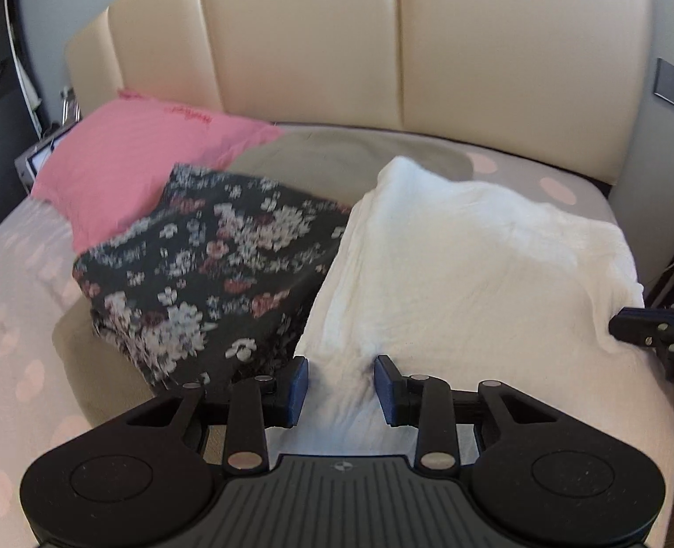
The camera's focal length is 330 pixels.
A straight line from the white garment located at (472,266) to the cream padded headboard located at (406,57) would be 0.55 meters long.
In the depth comparison of the cream padded headboard located at (406,57) and the point at (443,29), the closer one is the point at (443,29).
The white garment located at (472,266) and the point at (74,334) differ in depth, and the closer of them is the white garment located at (472,266).
Seen from the camera, the point at (534,194) lies at a depth of 0.40 meters.
The vector from the point at (409,49) to the point at (334,24) has a length of 0.16 meters.
From the camera's viewpoint, the closer of the point at (334,24) and the point at (309,250) is the point at (309,250).
The point at (79,174) has a depth from the camera of 0.51 meters.
